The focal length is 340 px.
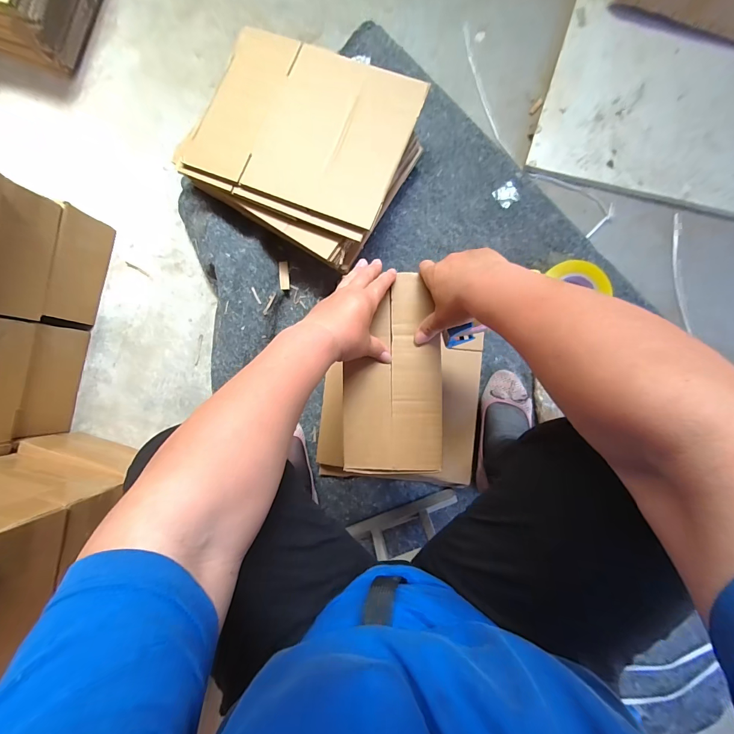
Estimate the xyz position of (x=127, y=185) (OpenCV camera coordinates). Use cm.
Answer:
(-53.1, -40.3, 75.0)

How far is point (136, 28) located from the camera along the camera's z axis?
0.81 meters

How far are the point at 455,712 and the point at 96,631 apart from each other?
18.9 cm

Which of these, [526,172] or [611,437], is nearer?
[611,437]

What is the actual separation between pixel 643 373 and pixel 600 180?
0.71 m

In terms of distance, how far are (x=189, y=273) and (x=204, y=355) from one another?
18.7cm

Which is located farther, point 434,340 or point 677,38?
point 677,38

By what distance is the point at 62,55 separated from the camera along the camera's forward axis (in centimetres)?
76.6

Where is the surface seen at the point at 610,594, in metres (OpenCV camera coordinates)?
(0.188, 0.176, 0.262)

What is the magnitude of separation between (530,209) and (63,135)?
1030mm

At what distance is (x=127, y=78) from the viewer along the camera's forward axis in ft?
2.55

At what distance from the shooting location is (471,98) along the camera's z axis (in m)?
0.73

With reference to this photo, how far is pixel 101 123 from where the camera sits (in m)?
0.76

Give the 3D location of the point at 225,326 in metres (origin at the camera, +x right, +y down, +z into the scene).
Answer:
(-0.268, -0.077, 0.643)

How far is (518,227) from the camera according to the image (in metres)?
0.69

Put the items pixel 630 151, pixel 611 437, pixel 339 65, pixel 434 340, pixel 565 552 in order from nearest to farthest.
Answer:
pixel 611 437 < pixel 565 552 < pixel 434 340 < pixel 339 65 < pixel 630 151

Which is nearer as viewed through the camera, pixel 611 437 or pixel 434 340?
pixel 611 437

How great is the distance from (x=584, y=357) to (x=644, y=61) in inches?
35.05

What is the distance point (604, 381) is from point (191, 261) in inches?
31.94

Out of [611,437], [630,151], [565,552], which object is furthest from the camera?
[630,151]

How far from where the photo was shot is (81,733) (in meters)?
0.14

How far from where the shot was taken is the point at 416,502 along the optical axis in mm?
672

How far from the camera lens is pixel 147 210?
75.4 centimetres
